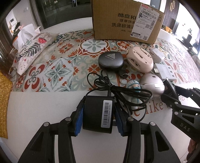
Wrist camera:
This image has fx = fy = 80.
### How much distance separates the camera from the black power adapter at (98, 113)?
9.7 cm

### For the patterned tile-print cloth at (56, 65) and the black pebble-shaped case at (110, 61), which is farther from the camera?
The patterned tile-print cloth

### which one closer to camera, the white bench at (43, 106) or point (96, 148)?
Point (96, 148)

